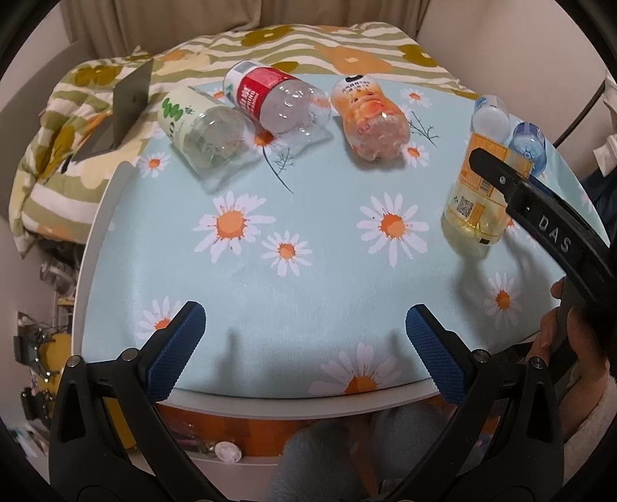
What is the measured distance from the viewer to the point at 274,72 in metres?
0.198

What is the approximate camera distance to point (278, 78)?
187mm

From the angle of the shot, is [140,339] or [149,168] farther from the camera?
[149,168]

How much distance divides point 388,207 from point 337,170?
0.058 m

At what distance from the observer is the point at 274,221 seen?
0.188 metres

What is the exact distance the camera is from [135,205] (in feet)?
0.610

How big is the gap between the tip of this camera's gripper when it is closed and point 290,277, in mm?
39

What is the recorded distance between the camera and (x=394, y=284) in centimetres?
16.6

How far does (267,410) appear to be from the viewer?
10.5cm

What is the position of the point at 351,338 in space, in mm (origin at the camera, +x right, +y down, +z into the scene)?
(30, 69, 148)

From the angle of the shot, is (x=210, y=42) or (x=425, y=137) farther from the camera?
(x=210, y=42)

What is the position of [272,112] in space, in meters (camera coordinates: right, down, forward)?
(-0.031, -0.112, 0.194)

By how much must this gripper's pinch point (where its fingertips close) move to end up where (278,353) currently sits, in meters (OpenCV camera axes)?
(-0.018, 0.042, 0.012)

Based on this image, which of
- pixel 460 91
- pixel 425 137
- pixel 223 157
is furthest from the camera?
pixel 460 91

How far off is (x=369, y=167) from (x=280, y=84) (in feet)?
0.376

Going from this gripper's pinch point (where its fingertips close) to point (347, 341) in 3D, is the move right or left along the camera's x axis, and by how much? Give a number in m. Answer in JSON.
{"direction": "right", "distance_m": 0.028}

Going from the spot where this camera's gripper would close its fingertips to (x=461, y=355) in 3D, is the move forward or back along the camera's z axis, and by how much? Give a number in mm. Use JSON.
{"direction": "back", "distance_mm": 64}

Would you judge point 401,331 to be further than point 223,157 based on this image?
No

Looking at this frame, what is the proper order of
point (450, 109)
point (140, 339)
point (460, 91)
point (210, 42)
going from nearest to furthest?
1. point (140, 339)
2. point (450, 109)
3. point (460, 91)
4. point (210, 42)

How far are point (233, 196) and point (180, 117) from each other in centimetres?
8.8

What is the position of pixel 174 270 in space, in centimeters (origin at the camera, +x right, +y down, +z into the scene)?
(-10.4, 2.7, 16.6)

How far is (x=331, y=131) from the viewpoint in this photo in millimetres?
238

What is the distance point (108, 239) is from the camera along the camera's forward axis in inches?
6.04

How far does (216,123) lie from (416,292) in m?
0.207

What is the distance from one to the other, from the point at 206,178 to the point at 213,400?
18.6 cm

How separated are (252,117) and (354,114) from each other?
0.100 metres

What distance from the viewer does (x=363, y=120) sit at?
0.178 meters
